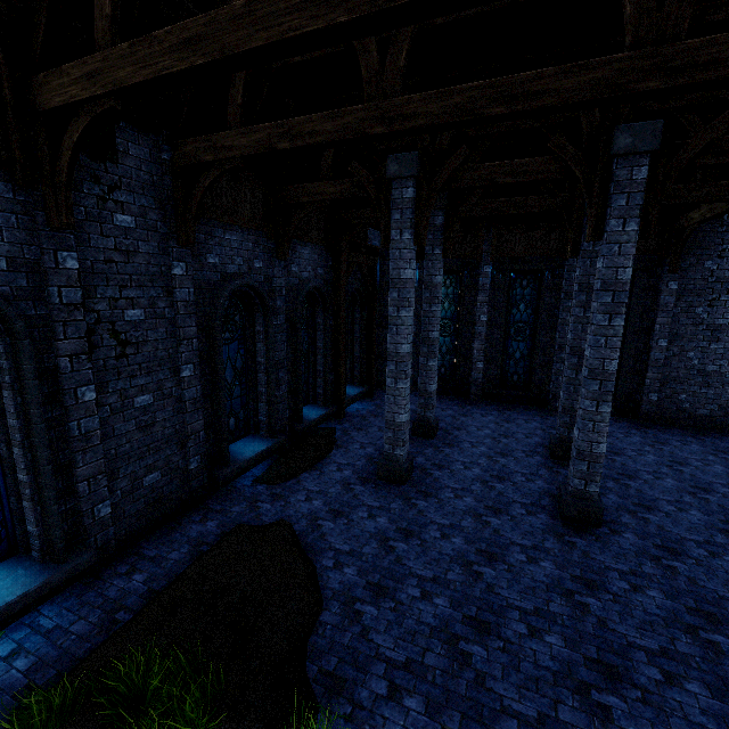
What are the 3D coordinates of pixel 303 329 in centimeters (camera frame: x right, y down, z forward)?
(-196, -112, 1173)

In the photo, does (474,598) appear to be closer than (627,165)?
Yes

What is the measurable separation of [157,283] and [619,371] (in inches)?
598

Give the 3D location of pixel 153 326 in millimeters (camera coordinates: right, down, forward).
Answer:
(-3754, -678, 6477)

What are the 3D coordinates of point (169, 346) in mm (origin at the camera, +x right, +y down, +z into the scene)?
(-3651, -330, 6812)

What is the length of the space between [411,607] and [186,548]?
403cm

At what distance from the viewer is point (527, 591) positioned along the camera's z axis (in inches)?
222

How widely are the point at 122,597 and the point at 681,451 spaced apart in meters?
14.1

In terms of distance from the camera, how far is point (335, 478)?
8938mm

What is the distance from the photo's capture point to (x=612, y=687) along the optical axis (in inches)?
169

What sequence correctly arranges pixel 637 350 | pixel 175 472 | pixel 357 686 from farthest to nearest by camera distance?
1. pixel 637 350
2. pixel 175 472
3. pixel 357 686

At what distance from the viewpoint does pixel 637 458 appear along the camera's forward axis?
33.9ft

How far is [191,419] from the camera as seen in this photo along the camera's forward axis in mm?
7371

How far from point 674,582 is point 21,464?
9898 millimetres

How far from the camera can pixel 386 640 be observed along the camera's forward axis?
190 inches

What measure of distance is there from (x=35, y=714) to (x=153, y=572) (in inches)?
98.4

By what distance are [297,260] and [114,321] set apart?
5497 mm

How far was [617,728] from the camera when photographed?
388 centimetres

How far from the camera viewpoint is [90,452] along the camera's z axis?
564 cm

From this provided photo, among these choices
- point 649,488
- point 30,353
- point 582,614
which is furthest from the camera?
point 649,488

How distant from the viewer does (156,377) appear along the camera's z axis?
6633 millimetres

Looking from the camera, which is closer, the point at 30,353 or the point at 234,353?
the point at 30,353

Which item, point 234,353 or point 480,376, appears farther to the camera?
point 480,376
